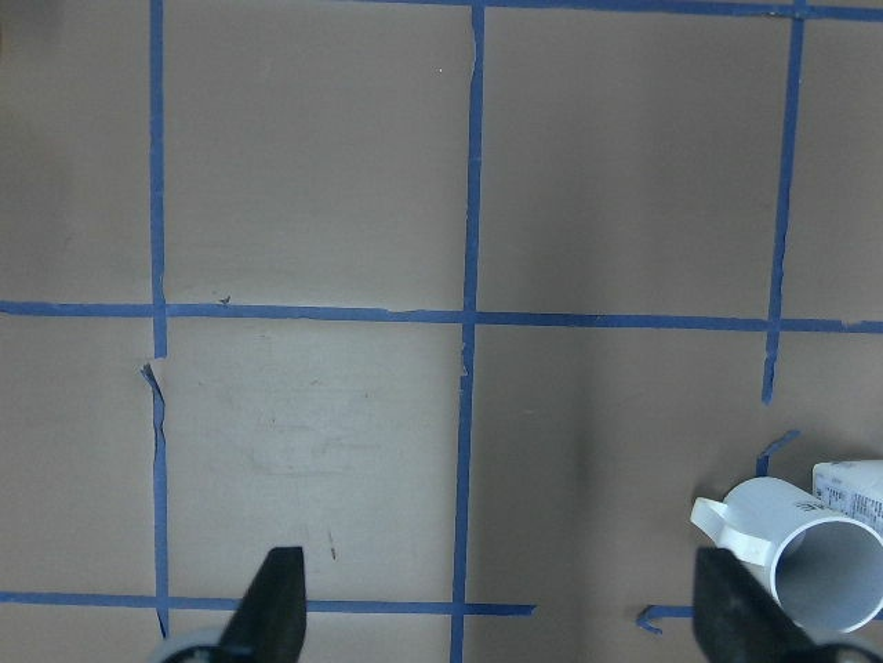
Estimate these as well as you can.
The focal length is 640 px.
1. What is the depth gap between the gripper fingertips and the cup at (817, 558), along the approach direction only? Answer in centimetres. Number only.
31.5
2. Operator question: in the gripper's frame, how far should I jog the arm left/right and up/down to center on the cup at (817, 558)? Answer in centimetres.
right: 27.0, down: 15.1
